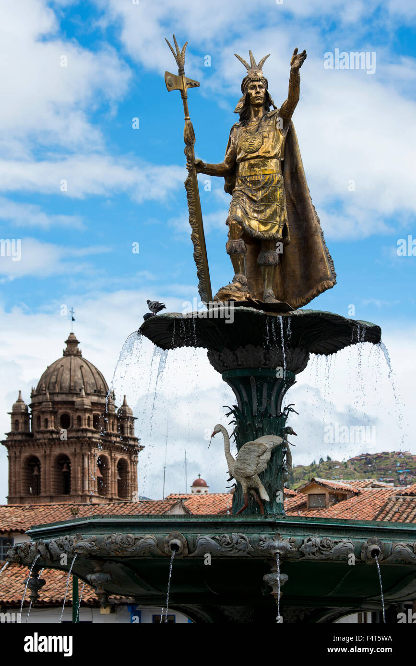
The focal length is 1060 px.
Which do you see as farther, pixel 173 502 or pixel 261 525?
pixel 173 502

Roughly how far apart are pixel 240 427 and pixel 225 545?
8.35ft

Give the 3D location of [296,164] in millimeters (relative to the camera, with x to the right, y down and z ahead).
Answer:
(1049, -2010, 12578)

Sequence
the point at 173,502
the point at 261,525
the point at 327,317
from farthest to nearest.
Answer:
the point at 173,502 > the point at 327,317 > the point at 261,525

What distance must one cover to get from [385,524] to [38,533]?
3389 millimetres

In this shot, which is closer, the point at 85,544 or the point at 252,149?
the point at 85,544

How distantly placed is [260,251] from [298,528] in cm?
431

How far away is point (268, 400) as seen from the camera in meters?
11.5

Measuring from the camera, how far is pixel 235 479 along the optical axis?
35.8ft

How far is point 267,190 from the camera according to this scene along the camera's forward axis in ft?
39.8

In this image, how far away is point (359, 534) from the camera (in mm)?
9352

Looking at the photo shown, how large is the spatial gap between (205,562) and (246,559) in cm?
36

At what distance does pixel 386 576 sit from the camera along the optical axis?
397 inches

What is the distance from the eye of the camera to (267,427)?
11.4m

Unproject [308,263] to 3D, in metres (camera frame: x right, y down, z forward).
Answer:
(1.19, -0.82, 12.56)

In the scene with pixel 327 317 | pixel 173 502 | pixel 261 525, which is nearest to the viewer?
pixel 261 525

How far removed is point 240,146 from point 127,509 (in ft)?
105

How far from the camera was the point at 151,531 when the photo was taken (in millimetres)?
9297

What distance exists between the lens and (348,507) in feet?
127

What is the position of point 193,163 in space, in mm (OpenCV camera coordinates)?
(-176, -2010, 12508)

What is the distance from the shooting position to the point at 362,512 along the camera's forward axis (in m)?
37.2

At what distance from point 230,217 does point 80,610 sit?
26.0 m

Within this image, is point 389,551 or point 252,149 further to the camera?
point 252,149
